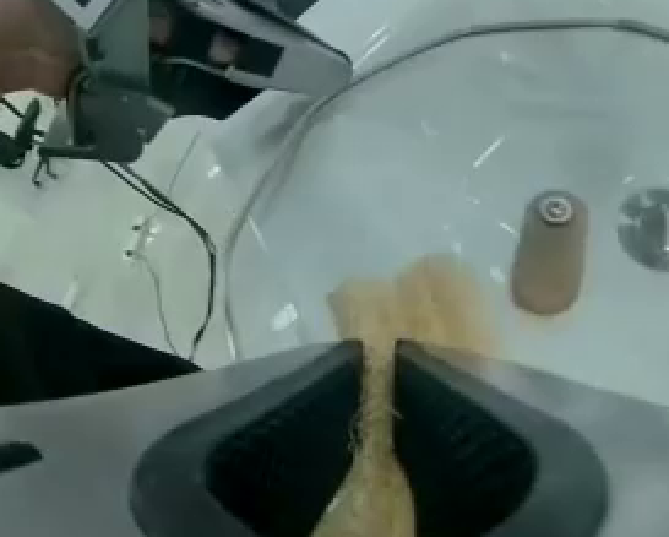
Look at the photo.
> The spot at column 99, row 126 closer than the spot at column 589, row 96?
Yes.
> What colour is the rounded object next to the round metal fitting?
Brown
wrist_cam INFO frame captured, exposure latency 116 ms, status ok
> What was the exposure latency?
116 ms
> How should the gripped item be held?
Firmly, around its narrow middle.
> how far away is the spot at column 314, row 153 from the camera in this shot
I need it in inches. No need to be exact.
8
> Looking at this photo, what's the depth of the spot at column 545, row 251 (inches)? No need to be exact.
6
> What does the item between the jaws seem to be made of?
It seems to be made of coarse, straw-like natural fibre.
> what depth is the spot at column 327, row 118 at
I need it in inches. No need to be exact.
9
